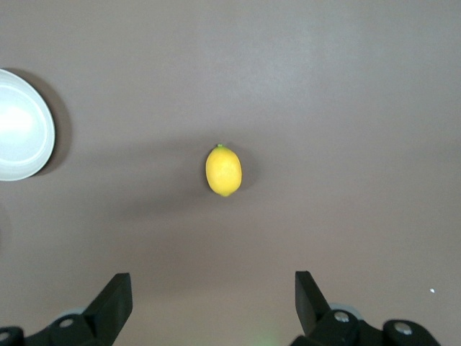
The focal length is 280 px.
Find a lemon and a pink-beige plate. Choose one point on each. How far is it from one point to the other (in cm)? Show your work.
Lemon: at (224, 171), depth ≈ 47.4 cm
Pink-beige plate: at (21, 127), depth ≈ 50.9 cm
Gap in the image plane ≈ 38.3 cm
Depth gap = 50.9 − 47.4 = 3.5 cm
Total distance = √(gap in the image plane² + depth gap²) = √(38.3² + 3.5²) = 38.5 cm
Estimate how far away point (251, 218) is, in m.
0.563
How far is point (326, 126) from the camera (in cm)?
51.5
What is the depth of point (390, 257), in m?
0.584
